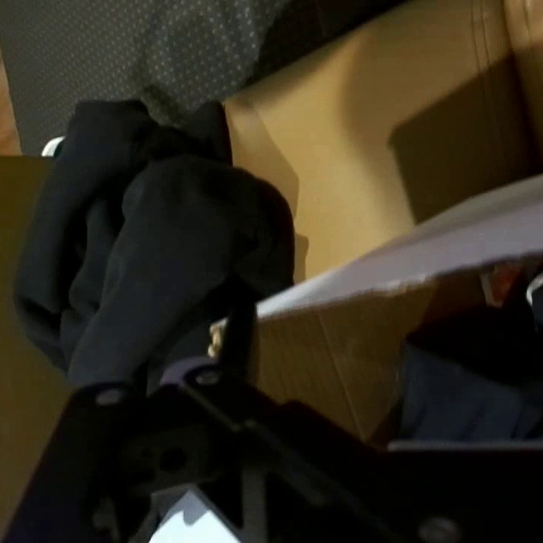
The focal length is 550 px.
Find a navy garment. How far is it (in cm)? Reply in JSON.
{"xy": [158, 246], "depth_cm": 46.0}
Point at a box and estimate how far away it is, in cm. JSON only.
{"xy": [366, 317], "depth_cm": 34.0}
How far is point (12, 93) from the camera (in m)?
1.89
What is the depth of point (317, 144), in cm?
53.8
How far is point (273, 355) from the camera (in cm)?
29.9
